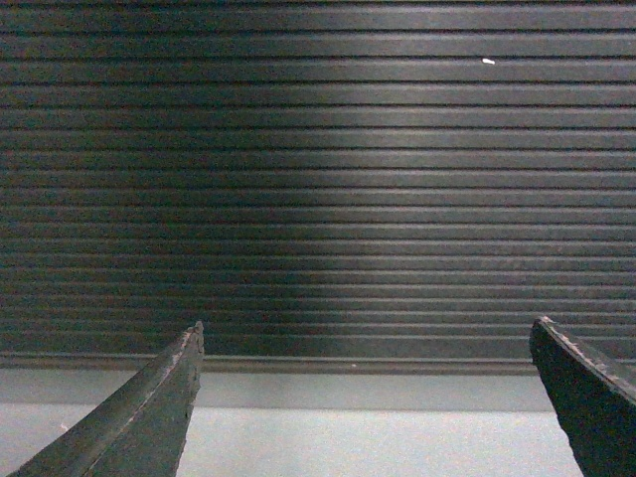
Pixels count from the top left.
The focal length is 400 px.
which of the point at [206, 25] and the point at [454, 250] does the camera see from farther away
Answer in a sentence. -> Of the point at [206, 25] and the point at [454, 250], the camera is farther from the point at [454, 250].
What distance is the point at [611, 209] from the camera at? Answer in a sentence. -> The estimated depth of the point at [611, 209] from the camera is 45.8 cm.
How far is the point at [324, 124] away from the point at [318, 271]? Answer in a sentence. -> Measured point to point, the point at [324, 124] and the point at [318, 271] are 18.6 cm apart.
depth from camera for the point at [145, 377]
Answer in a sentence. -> From where the picture was taken, the point at [145, 377] is about 8.0 cm away.
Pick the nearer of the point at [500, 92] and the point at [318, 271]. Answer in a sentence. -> Between the point at [500, 92] and the point at [318, 271], the lens is nearest to the point at [500, 92].
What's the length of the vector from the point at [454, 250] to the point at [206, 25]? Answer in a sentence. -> Measured point to point, the point at [454, 250] and the point at [206, 25] are 36.5 cm apart.
